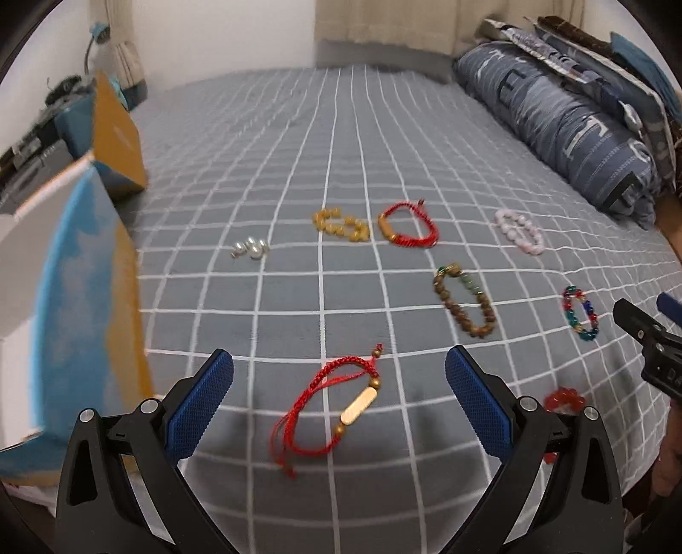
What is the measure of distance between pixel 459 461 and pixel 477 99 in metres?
1.103

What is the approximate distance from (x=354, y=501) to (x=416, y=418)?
0.067m

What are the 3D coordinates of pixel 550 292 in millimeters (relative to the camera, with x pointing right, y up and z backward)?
(228, -14, -214)

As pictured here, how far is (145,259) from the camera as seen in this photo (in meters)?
0.223

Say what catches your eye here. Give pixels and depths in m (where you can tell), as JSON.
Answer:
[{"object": "brown bead bracelet", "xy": [465, 300]}, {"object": "gold bar", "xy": [359, 406], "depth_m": 0.148}, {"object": "red cord bracelet", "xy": [406, 225]}, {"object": "yellow bead bracelet", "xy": [341, 224]}]

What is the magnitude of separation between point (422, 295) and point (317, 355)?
0.097 metres

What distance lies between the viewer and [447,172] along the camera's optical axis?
36.3 cm

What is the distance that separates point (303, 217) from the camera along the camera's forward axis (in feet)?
0.876

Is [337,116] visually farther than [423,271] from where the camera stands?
Yes

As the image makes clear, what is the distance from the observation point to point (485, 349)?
0.177 m

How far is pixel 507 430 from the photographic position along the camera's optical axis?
2.22 inches

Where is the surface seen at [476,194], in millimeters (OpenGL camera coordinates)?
(195, 121, -320)

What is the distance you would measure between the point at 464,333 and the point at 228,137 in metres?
0.540

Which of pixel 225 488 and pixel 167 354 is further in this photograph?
pixel 167 354

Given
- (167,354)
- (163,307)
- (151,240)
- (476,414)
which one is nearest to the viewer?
(476,414)

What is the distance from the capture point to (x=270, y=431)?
5.49 inches

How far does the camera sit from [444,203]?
0.976 feet

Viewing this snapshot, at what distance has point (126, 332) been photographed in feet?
0.488
